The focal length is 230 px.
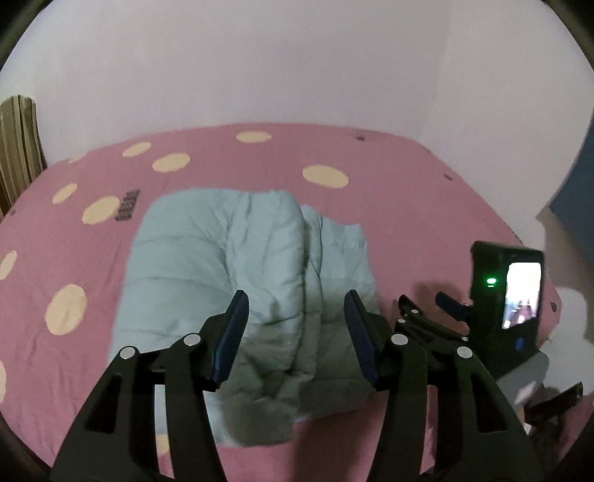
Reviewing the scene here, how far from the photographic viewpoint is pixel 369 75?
71.8 centimetres

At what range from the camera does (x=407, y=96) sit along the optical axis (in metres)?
0.795

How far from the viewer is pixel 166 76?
567mm

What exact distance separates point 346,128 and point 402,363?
97.9 cm

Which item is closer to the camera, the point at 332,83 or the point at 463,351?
the point at 463,351

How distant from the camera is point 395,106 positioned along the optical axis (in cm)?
83.0

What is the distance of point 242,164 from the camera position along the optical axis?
552mm

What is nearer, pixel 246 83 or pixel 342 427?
pixel 342 427

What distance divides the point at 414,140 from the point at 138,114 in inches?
50.29

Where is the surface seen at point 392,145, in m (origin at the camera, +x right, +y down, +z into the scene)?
(0.407, -0.401, 0.836)

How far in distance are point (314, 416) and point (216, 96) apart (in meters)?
0.928

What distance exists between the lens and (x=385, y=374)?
0.063 metres

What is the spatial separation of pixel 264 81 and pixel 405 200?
2.114 feet

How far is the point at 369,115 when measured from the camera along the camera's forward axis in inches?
33.55

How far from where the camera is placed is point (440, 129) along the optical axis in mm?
820

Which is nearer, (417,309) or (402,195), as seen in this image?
(417,309)

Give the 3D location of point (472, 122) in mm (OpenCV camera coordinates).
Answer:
(733, -493, 635)
